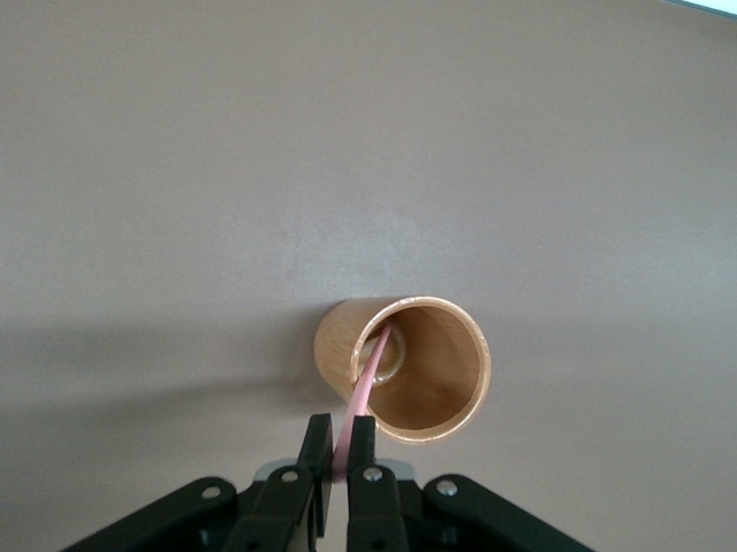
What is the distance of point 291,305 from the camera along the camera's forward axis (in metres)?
0.34

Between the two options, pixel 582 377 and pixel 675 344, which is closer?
pixel 582 377

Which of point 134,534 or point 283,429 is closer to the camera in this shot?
point 134,534

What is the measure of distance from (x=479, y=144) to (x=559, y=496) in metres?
0.32

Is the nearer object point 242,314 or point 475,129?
point 242,314

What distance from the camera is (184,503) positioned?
10.5cm

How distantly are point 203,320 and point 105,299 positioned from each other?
6.5 centimetres

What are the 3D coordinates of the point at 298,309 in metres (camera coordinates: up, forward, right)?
(-0.024, 0.337, -0.055)

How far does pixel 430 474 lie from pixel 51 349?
293 millimetres

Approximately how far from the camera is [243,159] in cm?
32.8

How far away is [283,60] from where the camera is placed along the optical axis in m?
0.34

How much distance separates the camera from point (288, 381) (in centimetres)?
33.3

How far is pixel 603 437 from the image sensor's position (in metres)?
0.41

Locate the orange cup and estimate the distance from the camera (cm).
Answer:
(403, 369), 34.6 cm

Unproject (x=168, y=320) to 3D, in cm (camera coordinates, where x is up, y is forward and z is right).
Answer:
(-3.0, 31.1, -14.2)

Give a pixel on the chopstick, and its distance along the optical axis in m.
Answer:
(366, 388), 0.195 m

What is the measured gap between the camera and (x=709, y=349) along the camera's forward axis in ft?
1.48

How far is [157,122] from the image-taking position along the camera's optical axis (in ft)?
1.02

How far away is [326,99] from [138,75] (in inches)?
5.26
